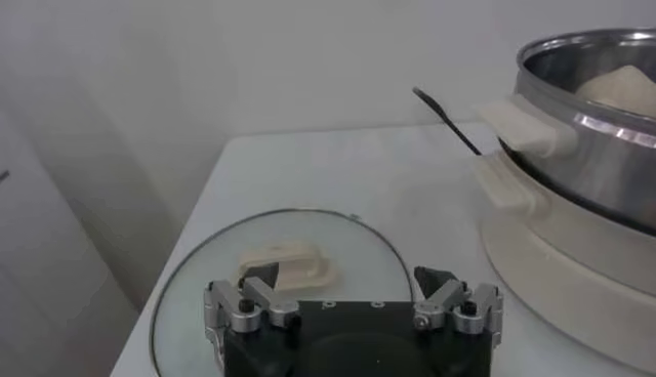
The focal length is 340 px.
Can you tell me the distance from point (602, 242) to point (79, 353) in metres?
0.810

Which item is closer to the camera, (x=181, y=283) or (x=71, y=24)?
(x=181, y=283)

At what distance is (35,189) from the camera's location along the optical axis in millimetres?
549

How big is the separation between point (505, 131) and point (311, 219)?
10.78 inches

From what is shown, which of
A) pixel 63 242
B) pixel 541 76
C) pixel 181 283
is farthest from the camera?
pixel 63 242

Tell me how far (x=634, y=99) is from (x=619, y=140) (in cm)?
15.1

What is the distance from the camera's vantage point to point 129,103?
25.31 inches

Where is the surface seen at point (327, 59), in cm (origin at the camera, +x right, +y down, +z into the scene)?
(-0.4, -23.6, 61.3)

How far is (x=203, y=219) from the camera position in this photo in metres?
0.479

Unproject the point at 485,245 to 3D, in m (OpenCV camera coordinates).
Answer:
(0.192, 0.068, 0.415)

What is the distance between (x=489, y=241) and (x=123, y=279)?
0.944 m

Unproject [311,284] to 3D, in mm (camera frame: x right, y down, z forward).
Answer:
(-19, 97, 348)

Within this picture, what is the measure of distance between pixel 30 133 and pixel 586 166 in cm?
90.2

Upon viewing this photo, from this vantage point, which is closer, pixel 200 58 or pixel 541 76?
pixel 541 76

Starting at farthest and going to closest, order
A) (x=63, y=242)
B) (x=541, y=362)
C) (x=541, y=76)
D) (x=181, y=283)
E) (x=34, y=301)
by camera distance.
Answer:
(x=63, y=242), (x=34, y=301), (x=181, y=283), (x=541, y=76), (x=541, y=362)

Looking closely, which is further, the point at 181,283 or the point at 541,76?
the point at 181,283

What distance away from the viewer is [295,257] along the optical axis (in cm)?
32.9

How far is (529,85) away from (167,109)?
0.612 m

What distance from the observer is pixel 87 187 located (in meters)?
0.749

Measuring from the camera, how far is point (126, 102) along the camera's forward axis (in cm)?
64.1

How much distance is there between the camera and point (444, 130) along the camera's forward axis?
26.49 inches

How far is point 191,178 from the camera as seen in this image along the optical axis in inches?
29.27

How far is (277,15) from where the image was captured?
0.568m
